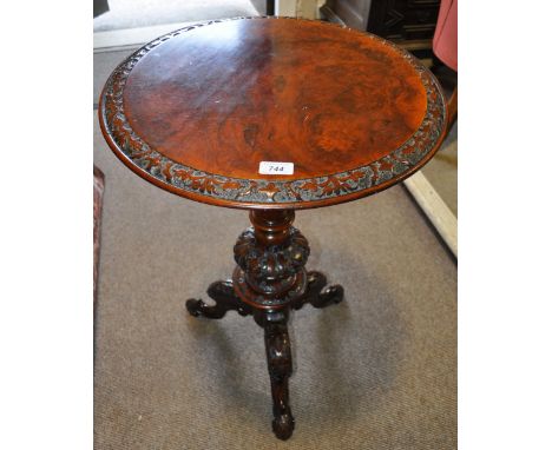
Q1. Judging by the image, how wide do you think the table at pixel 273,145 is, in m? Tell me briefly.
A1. Edge to edge, the table at pixel 273,145 spans 0.54 m.

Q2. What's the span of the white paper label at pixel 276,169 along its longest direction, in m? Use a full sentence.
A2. Lengthwise, the white paper label at pixel 276,169 comes in at around 0.05 m.

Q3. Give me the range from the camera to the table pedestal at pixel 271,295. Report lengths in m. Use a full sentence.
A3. The table pedestal at pixel 271,295 has a depth from the camera of 1.53 m.

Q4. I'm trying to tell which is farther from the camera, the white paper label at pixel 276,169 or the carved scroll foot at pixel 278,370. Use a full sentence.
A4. Seen from the camera, of the white paper label at pixel 276,169 and the carved scroll foot at pixel 278,370 the further one is the carved scroll foot.

